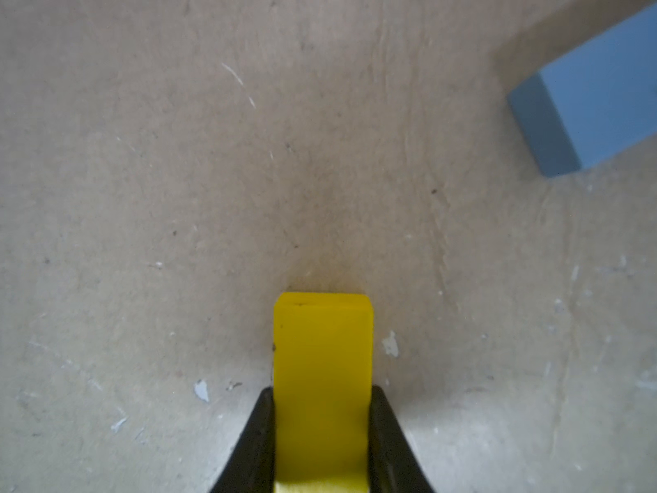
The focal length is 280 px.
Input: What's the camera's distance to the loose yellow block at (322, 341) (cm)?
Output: 8.3 cm
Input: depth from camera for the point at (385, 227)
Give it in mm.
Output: 96 mm
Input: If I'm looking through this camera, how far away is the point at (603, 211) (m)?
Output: 0.093 m
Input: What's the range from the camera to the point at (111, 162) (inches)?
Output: 3.8 in
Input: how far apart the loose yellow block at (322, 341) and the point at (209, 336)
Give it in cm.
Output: 4.6 cm
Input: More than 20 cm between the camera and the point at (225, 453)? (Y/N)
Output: N
